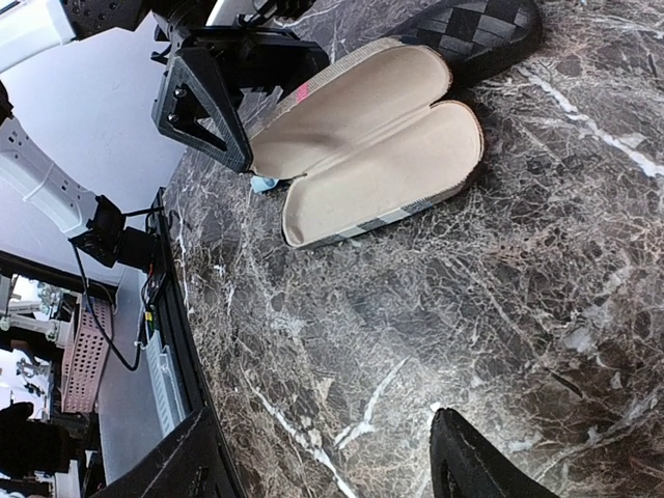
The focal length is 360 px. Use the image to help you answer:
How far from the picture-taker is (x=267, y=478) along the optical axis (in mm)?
224

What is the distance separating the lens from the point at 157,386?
1.342 ft

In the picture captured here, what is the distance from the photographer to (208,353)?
13.30 inches

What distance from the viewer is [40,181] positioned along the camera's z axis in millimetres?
353

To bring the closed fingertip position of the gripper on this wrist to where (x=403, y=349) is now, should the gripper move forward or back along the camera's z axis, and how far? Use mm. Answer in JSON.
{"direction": "forward", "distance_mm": 89}

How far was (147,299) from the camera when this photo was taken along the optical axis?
1.695ft

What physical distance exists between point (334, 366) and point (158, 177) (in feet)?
2.081

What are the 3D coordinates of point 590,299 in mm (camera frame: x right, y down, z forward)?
(113, 21, 119)

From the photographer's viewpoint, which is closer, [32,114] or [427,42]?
[427,42]

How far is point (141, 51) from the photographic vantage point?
1.787ft

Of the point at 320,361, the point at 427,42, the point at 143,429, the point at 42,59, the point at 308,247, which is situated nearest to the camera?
the point at 427,42

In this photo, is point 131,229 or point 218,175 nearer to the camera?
point 218,175

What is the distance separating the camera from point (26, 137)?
1.081 feet

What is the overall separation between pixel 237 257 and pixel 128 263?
281 millimetres

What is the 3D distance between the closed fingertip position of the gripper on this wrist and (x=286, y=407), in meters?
0.153

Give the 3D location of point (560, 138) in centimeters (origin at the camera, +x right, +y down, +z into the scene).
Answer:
(12.0, -5.6, 14.6)

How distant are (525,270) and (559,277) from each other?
0.017m

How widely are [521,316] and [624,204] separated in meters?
0.070

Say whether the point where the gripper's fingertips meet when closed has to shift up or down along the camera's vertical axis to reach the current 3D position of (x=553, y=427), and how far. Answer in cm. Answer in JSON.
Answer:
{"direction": "down", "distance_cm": 2.2}

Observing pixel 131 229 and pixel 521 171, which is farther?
pixel 131 229

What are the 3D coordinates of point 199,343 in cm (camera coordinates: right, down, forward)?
(-13.1, 10.1, 35.7)

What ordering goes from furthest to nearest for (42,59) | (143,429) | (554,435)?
(42,59), (143,429), (554,435)

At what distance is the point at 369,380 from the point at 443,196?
0.354ft

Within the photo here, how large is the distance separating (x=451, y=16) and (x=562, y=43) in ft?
0.228

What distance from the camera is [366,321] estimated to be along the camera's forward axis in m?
0.206

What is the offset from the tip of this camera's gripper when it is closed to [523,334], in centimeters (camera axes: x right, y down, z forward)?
(8.9, -1.4, 4.4)

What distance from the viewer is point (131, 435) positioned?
0.452m
